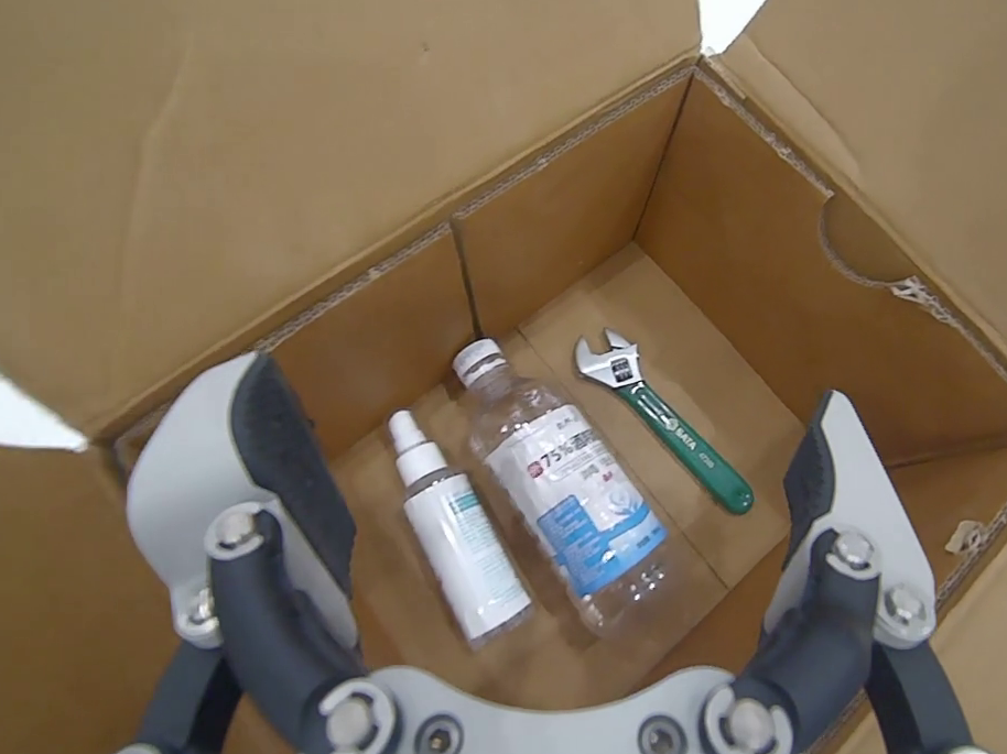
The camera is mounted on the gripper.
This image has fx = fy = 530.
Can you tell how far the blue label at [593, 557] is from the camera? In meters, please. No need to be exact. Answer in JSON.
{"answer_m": 0.26}

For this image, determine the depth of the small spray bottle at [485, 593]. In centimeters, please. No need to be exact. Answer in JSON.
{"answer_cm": 27}

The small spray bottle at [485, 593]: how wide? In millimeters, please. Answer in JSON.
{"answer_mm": 38}

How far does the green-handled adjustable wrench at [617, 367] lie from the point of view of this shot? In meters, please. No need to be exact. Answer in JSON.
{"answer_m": 0.35}

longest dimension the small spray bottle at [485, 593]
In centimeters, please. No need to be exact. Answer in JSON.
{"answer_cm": 14}

